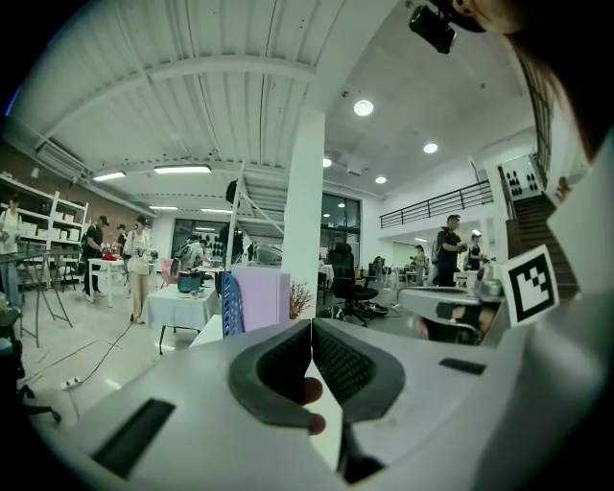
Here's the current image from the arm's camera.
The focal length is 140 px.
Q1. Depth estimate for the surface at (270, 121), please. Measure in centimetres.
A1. The camera is 155.6 centimetres from the surface at (270, 121).

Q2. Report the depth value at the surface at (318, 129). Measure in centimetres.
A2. Estimated at 115.3 centimetres.

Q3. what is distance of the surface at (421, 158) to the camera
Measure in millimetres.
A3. I'd estimate 4700 millimetres.

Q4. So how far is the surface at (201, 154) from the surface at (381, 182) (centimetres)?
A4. 758.6 centimetres or so.

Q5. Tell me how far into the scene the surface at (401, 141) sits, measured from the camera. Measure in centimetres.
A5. It's 429.1 centimetres away.

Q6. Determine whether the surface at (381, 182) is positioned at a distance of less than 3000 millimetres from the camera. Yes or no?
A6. no

